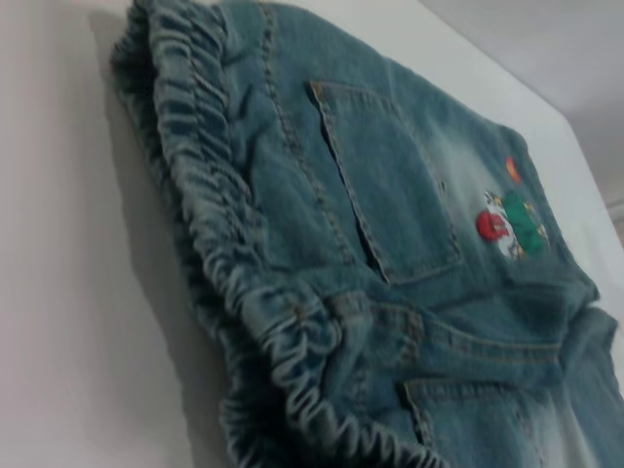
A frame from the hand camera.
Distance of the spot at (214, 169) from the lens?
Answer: approx. 24.8cm
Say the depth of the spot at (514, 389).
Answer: approx. 37.2cm
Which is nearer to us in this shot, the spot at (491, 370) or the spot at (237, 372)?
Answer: the spot at (237, 372)
